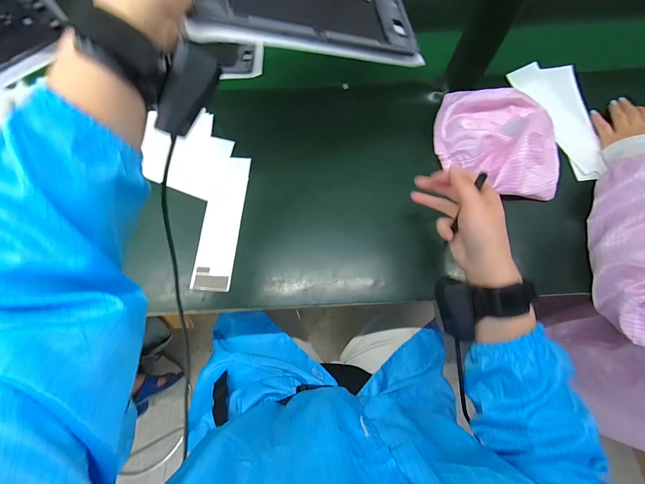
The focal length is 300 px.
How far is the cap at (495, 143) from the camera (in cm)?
47.6
